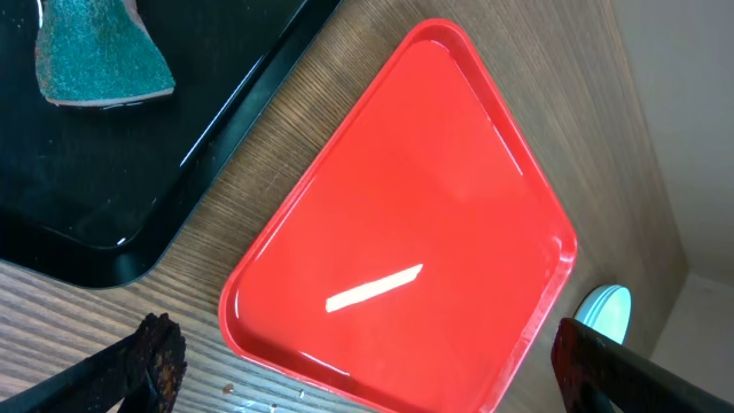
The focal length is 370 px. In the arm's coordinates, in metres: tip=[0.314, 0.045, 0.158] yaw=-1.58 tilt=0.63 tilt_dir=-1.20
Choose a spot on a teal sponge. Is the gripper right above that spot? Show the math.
Teal sponge: pixel (99, 52)
Spot straight below the gripper: (212, 206)
Gap right in the picture ≈ -0.048 m
Gap up in the picture ≈ 0.083 m
Picture right, in the arm's axes = (cos(yaw), sin(yaw)) = (cos(-1.58), sin(-1.58)) = (-0.009, -1.000)
Picture up, in the arm's axes = (-sin(yaw), cos(yaw)) = (1.000, -0.009)
Move = gap right × picture right + gap up × picture up = -0.048 × (-0.009, -1.000) + 0.083 × (1.000, -0.009) = (0.083, 0.047) m
Goal = tip + move = (0.314, 0.045) + (0.083, 0.047) = (0.397, 0.092) m
Length of the move = √(0.083² + 0.047²) = 0.095 m
Lined up (within 0.02 m)? 0.095 ≥ 0.02, so no
